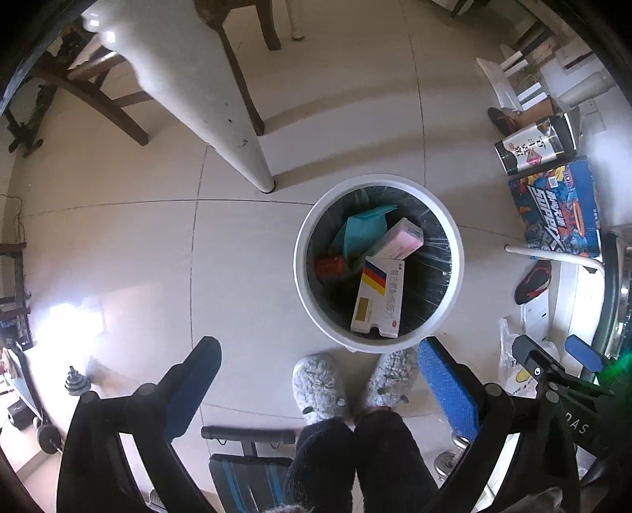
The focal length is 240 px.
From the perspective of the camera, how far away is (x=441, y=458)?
1.995 ft

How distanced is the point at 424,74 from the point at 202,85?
0.772 meters

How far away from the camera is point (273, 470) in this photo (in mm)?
507

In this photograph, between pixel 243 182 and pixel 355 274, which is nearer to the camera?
pixel 355 274

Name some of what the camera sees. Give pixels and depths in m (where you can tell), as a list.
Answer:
- white table leg (221, 118): 0.194 m
- dark wooden chair (99, 99)
- round white trash bin (454, 253): 0.316 m
- pink box (403, 239): 0.364 m
- teal packet (362, 233): 0.388 m

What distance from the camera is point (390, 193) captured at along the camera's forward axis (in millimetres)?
336

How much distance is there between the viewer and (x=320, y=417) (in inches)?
19.54

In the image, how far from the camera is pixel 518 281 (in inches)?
23.37

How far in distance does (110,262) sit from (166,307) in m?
0.266

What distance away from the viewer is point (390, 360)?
54.3 centimetres

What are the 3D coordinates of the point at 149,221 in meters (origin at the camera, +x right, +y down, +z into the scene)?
(-0.473, -0.134, 0.551)

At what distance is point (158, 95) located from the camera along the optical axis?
123mm

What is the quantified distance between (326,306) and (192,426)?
0.676 meters

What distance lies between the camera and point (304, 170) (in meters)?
0.556

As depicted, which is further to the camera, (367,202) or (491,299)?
(491,299)

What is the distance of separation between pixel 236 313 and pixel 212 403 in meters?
0.313

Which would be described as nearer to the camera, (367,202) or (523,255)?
(367,202)

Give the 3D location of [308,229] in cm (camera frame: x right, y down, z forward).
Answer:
(-1.2, -5.1, 30.7)
